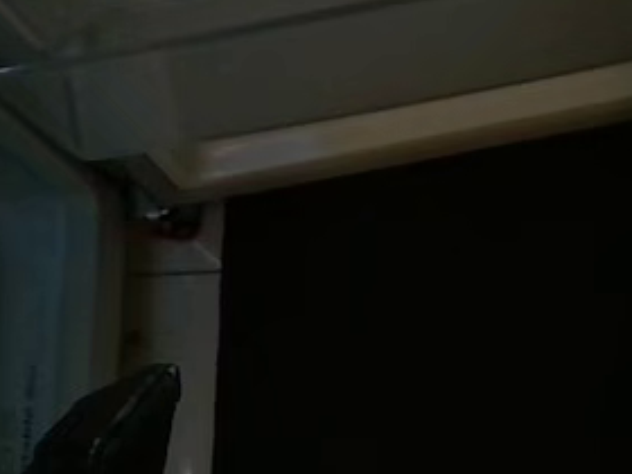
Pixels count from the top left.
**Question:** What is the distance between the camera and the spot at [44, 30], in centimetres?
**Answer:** Close to 43.6 centimetres.

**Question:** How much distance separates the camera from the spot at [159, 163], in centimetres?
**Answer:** Looks like 69.7 centimetres.

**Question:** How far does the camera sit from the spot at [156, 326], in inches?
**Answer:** The camera is 30.9 inches from the spot at [156, 326].

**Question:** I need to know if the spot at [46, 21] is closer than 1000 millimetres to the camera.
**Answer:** yes

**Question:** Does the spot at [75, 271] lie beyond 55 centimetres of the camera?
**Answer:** yes

